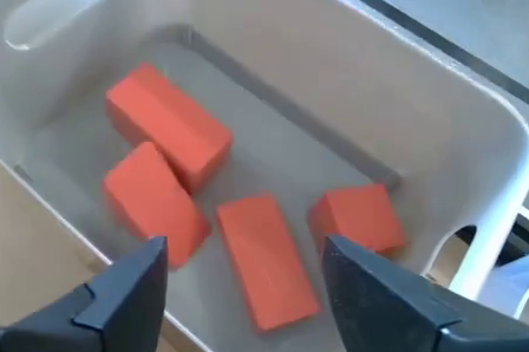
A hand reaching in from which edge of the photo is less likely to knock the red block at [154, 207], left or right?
right

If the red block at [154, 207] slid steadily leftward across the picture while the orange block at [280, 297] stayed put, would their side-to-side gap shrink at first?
no

